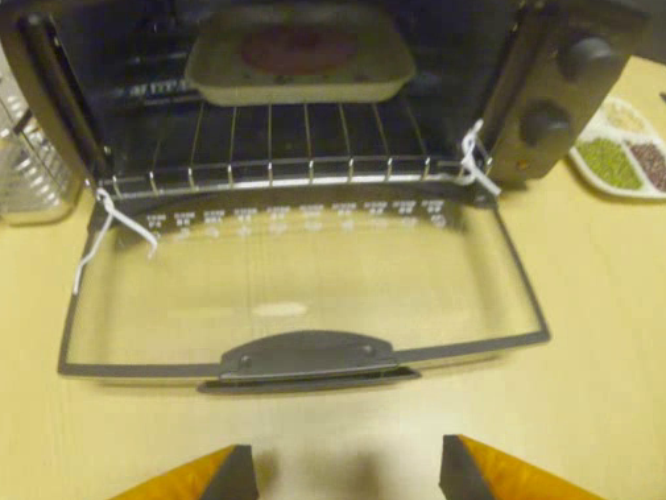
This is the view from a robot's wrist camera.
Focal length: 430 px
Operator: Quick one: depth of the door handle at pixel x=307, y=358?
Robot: 7.8 inches, roughly.
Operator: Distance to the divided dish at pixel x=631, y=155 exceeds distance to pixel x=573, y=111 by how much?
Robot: It's 4.3 inches farther away.
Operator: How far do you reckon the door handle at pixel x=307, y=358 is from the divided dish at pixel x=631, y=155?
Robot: Close to 15.2 inches.
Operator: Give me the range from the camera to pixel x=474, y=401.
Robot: That's 8.9 inches.
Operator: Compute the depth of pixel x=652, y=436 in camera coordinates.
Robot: Maybe 8.0 inches.
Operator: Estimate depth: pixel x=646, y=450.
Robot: The depth is 7.7 inches.
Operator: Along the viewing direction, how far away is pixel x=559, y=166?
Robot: Maybe 13.5 inches.
